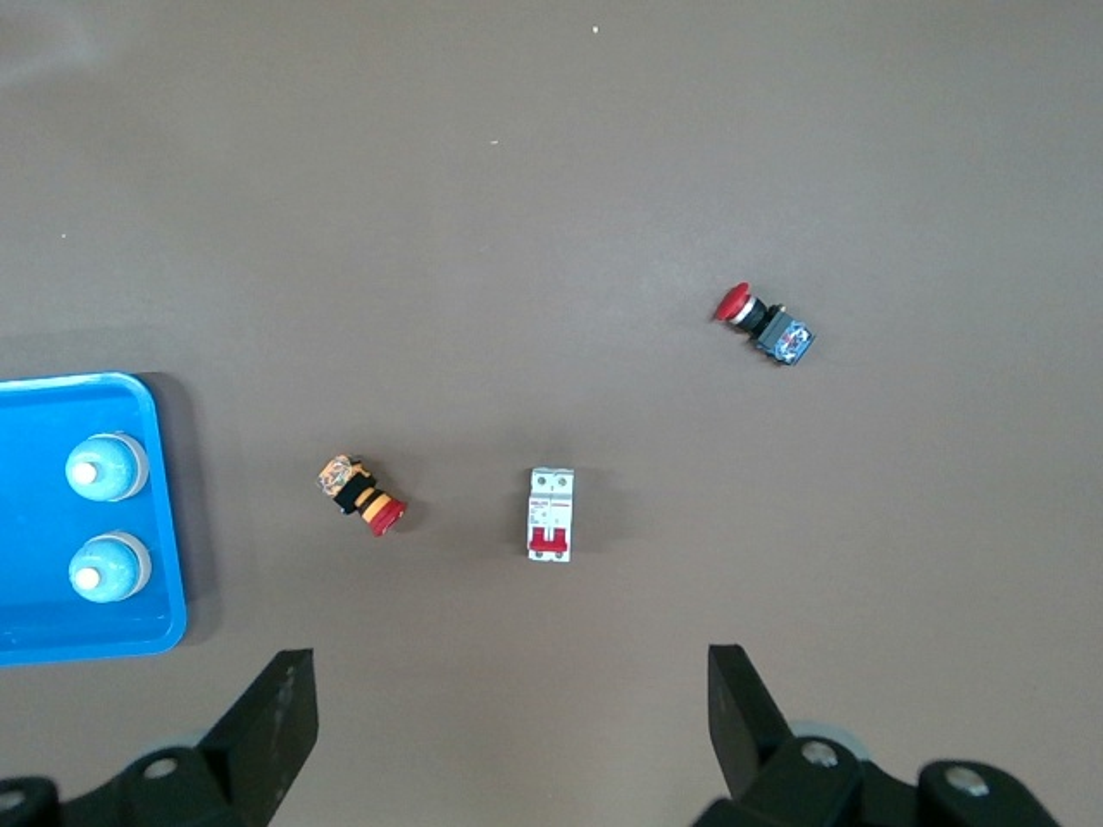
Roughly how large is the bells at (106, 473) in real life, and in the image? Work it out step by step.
Real span ~ 6.1 cm
Edge pixels: (106, 435), (106, 502)
Apparent span = 502 - 435 = 67 px
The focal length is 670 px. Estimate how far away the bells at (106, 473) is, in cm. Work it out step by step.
Depth = focal length * real span / apparent span = 670 * 6.1 / 67 = 61.0 cm
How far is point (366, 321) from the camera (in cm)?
60.3
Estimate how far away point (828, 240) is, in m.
0.578
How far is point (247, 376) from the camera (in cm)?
61.3
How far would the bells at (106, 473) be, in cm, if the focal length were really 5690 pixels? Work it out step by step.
Depth = focal length * real span / apparent span = 5690 * 6.1 / 67 = 518.0 cm
